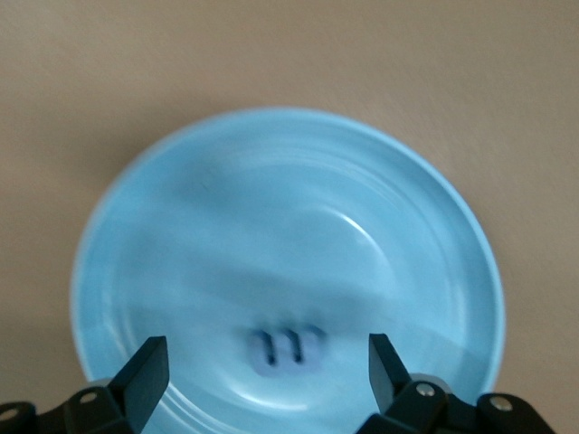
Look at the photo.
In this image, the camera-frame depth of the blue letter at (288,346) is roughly 18.0 centimeters.
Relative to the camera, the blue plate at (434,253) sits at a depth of 16.3 centimeters.
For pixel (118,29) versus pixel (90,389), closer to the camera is pixel (90,389).
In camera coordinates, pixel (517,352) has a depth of 17.7 centimeters.
